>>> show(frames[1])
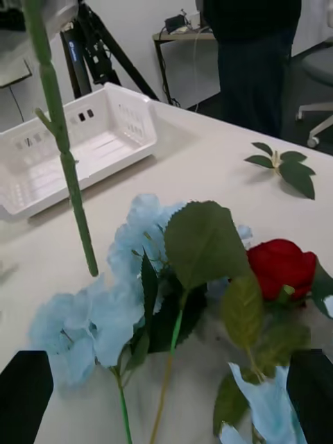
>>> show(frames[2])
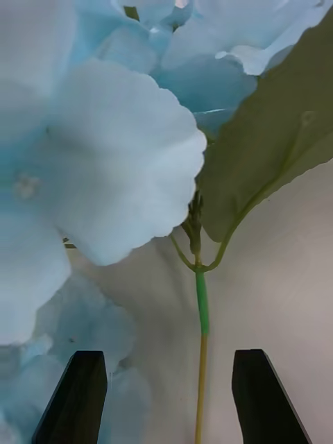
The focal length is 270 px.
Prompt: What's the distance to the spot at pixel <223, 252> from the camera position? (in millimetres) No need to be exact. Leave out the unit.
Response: 133

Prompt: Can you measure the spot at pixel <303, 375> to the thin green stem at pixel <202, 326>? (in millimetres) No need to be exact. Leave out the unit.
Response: 50

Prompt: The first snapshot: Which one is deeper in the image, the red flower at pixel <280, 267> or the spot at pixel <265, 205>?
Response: spot at pixel <265, 205>

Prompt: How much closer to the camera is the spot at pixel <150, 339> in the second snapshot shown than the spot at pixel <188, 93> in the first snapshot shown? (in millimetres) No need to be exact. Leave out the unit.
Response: 2280

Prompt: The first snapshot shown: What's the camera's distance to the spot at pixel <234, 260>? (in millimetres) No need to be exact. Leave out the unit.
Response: 252

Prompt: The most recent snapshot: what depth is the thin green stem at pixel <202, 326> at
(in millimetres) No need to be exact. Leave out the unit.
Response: 138

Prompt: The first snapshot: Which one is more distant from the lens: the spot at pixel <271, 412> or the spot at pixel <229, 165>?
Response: spot at pixel <229, 165>

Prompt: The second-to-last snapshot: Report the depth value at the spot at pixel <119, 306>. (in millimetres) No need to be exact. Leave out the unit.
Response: 226

